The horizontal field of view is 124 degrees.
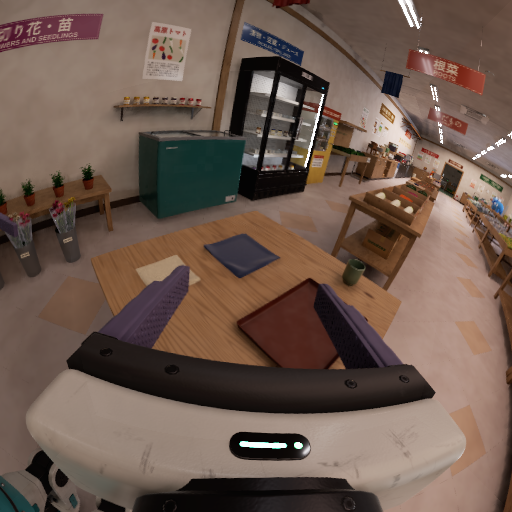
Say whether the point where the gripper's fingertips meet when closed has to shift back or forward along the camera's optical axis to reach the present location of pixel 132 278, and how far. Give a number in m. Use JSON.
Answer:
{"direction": "forward", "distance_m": 0.427}

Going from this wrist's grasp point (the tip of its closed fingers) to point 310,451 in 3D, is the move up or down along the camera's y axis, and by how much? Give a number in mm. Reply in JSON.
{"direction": "down", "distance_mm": 18}

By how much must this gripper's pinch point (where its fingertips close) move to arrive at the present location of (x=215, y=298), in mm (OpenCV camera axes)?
(-110, 89, 432)

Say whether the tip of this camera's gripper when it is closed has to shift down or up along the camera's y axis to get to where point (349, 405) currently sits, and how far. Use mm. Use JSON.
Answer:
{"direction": "down", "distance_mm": 17}

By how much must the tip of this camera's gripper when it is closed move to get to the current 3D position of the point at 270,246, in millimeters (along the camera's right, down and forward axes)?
(59, -65, 708)

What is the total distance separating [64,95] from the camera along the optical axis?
1337 mm

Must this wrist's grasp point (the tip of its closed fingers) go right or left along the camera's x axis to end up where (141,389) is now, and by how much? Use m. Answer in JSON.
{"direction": "left", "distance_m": 0.030}

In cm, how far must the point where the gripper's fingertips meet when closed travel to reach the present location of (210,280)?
50.9

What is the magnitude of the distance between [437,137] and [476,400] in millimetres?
16156

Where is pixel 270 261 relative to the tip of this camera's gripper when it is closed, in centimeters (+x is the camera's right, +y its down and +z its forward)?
(5.3, -0.9, 60.9)

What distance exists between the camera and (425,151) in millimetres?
12793

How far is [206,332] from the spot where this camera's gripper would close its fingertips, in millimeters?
386

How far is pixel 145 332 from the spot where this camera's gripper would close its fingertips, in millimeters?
113

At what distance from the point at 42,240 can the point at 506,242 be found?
281.26 inches

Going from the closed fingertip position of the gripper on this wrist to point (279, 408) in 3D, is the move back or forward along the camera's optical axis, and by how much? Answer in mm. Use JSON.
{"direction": "back", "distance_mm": 151}

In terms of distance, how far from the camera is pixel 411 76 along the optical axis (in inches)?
148.00

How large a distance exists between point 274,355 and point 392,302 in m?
0.517

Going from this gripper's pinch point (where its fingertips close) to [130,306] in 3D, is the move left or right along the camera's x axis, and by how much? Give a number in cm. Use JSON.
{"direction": "left", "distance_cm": 6.6}

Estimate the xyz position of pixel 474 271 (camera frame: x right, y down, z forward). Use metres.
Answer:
(3.915, 0.278, 2.935)

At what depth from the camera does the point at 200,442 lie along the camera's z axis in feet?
0.133
